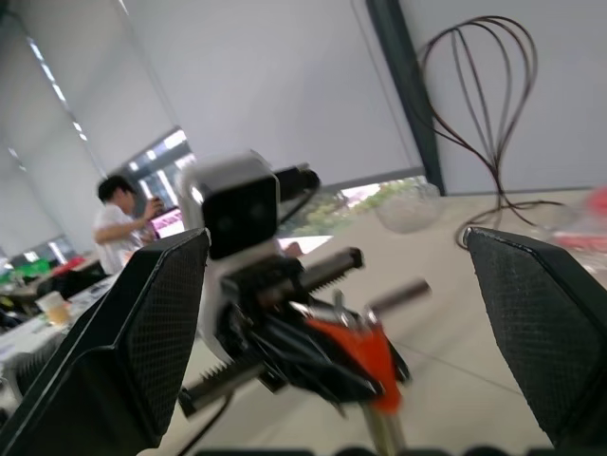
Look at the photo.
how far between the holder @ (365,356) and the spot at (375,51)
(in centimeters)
roughly 100.1 centimeters

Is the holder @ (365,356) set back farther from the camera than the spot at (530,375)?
yes

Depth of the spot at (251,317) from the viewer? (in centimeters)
The depth is 17.6 centimeters.

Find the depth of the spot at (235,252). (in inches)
Close to 7.7 inches.

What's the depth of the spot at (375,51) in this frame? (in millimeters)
Depth: 970 millimeters.

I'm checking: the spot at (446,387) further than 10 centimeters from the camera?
yes

